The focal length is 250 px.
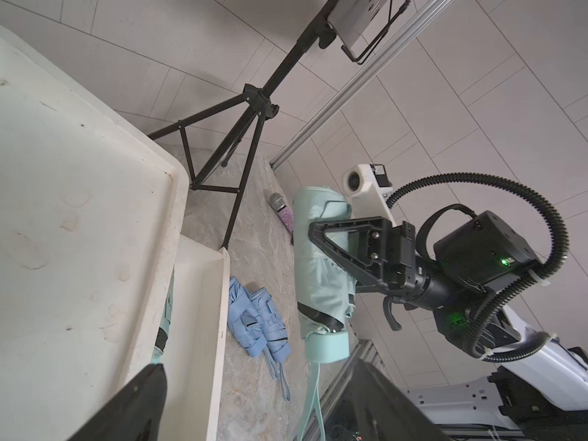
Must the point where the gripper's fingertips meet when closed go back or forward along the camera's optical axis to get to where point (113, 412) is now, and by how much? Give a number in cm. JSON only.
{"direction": "back", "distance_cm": 3.3}

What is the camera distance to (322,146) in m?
0.923

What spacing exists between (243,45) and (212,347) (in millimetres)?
547

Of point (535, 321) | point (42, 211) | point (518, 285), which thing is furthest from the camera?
point (535, 321)

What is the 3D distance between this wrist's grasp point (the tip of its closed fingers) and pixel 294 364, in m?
0.577

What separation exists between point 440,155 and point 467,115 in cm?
10.4

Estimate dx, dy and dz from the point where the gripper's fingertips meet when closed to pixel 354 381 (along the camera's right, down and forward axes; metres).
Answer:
(0.035, 0.002, 0.001)

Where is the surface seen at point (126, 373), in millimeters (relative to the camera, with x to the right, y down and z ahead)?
(-115, 98, 151)

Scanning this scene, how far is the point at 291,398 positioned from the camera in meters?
0.546

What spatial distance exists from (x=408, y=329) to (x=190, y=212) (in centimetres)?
75.2

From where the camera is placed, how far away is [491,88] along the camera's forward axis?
699 millimetres

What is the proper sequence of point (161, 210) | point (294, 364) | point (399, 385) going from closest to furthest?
point (161, 210) < point (294, 364) < point (399, 385)

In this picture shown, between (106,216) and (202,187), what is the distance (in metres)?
0.385

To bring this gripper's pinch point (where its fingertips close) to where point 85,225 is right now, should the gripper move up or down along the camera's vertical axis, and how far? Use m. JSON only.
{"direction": "up", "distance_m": 0.051}

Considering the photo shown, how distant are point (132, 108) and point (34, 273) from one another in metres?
0.470

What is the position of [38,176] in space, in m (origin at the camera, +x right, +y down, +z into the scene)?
(-0.192, -0.032, 0.161)

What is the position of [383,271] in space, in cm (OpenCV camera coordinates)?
(8.3, 4.6, 24.7)

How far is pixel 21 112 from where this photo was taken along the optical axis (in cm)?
17.3

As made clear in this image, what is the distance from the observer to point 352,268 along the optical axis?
0.785 ft

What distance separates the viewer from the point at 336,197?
26.3cm

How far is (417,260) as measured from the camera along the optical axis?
283 millimetres

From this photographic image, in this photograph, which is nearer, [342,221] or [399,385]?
[342,221]

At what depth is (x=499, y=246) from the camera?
0.270m

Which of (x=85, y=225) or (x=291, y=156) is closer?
(x=85, y=225)

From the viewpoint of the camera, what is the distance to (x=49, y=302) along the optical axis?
13.7cm

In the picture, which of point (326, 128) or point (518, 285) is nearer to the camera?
point (518, 285)

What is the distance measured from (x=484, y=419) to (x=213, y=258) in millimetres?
536
